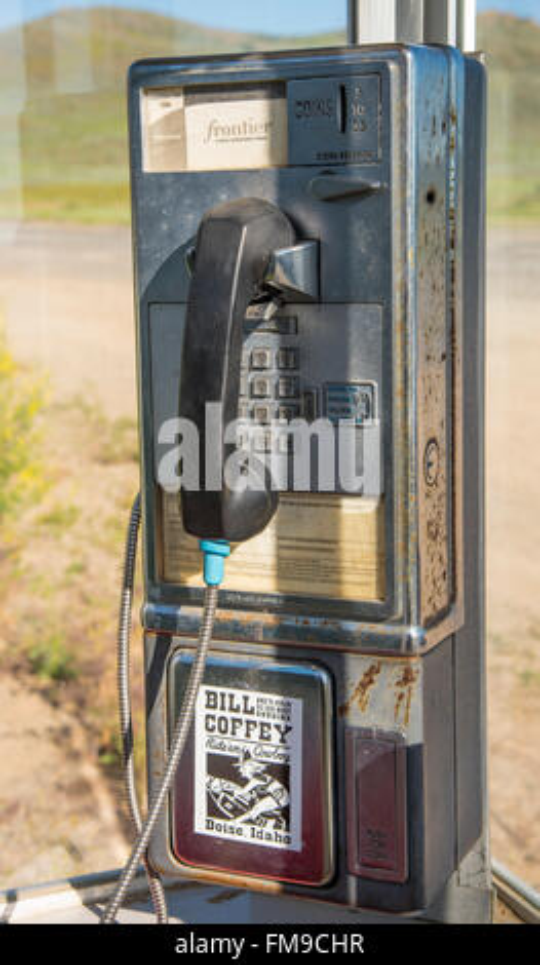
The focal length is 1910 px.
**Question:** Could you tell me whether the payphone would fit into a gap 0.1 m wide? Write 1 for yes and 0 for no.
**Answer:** 0

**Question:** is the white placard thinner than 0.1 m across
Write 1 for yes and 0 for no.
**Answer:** 1

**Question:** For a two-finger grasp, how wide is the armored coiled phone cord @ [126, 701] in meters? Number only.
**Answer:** 0.01

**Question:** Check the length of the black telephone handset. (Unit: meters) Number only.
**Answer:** 0.20

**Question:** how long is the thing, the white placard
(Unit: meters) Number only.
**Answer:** 0.10

